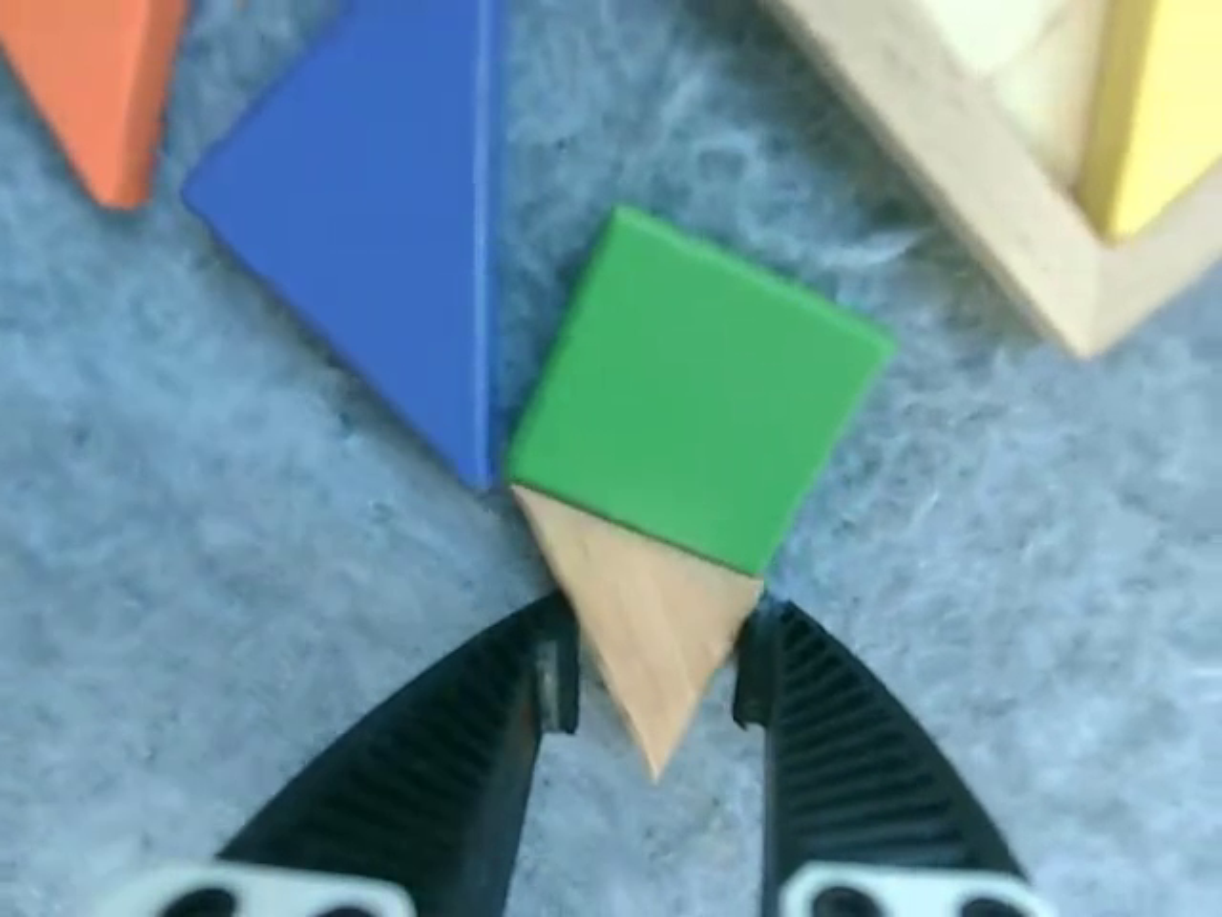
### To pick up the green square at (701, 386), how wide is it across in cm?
3.4 cm

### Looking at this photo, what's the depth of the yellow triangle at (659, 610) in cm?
10.9 cm

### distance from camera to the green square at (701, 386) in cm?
9.8 cm

